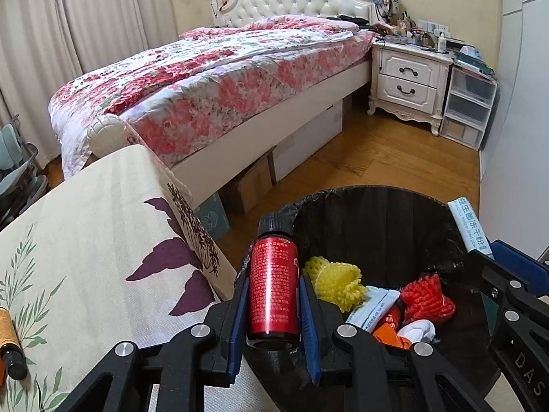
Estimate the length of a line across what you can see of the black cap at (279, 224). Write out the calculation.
True size ≈ 1.8 cm
Edge pixels: (259, 224), (292, 224)
Apparent size = 292 − 259 = 33 px
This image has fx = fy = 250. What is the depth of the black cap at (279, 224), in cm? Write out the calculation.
Depth = focal length × true size ÷ apparent size = 250 × 1.8 ÷ 33 = 13.6 cm
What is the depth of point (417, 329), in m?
0.218
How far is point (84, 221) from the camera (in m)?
0.191
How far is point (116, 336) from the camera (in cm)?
11.8
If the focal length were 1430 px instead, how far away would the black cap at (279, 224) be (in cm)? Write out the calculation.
Depth = focal length × true size ÷ apparent size = 1430 × 1.8 ÷ 33 = 78.0 cm
